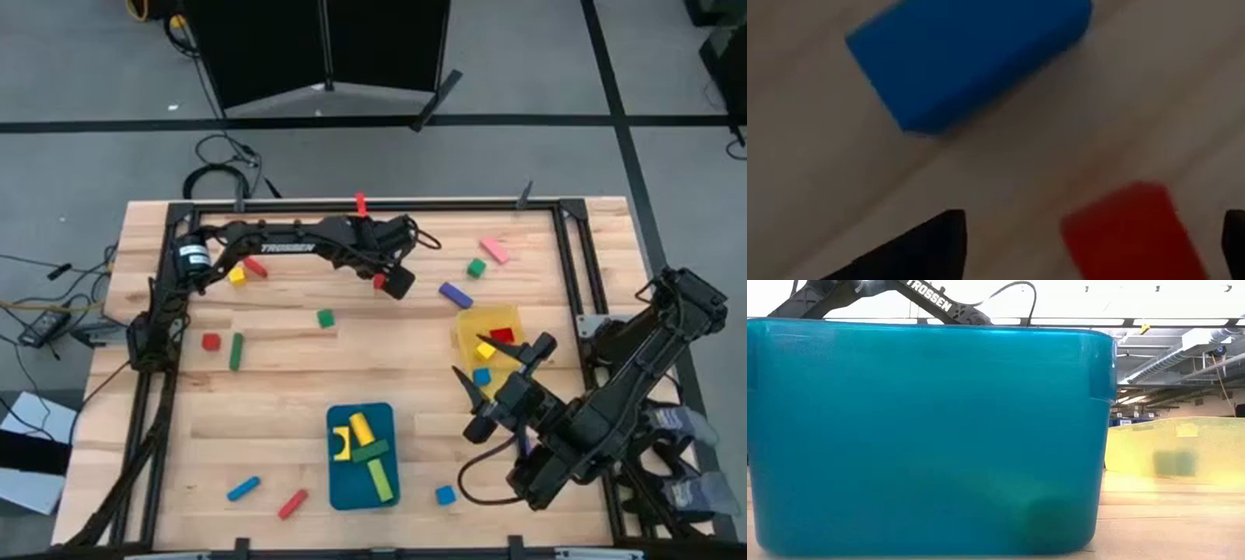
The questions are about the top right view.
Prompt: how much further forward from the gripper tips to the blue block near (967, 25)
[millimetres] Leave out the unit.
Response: 23

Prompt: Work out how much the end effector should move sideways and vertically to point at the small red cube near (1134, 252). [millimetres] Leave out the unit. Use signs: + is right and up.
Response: (+9, -7)

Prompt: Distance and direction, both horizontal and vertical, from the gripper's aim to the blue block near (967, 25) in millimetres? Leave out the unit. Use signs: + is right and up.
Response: (-34, +49)

